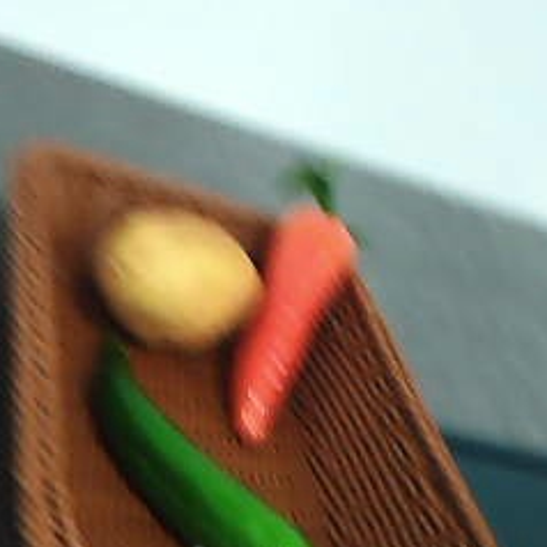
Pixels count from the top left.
What should the robot do to move the dark-green pepper at (x=198, y=481) to where the red-orange carrot at (x=286, y=316) is? Give the distances along the camera's left/right, up/down and forward/back. (in cm) Answer: Right by 4.1 cm / up by 7.2 cm / forward by 10.6 cm
The spot occupied by the yellow-brown potato at (x=178, y=276) is where the red-orange carrot at (x=286, y=316) needs to end up; what move in the camera's left/right, up/down and forward/back directions gets it there? (in cm) Answer: Left by 5.2 cm / up by 1.6 cm / back by 3.2 cm
Is the yellow-brown potato too wide to be grasped by fingers that can open only to 10 cm? Return a boolean. Answer: False
